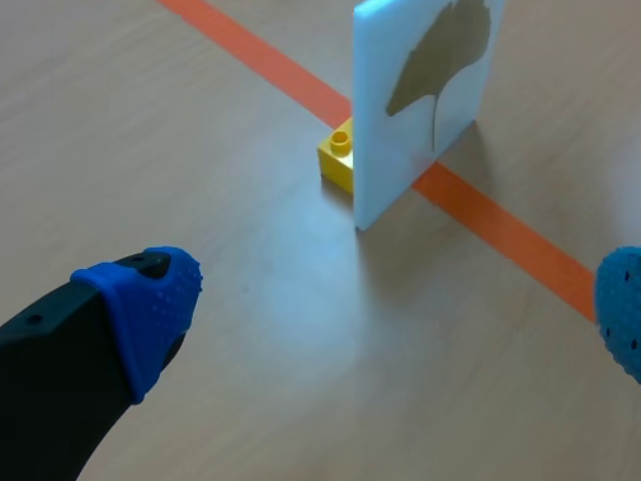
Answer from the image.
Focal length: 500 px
Say which is nearer to the lens: the card seen at 434,74 or the small yellow brick seen at 338,154.
=> The card.
Give the depth of the spot at pixel 131,192 relative to the camera. Report lengths in inches.
=> The camera is 9.4 in from the spot at pixel 131,192.
Please report the distance between the lens and the spot at pixel 419,155. Report lengths in inches.
=> It's roughly 8.6 in from the lens.
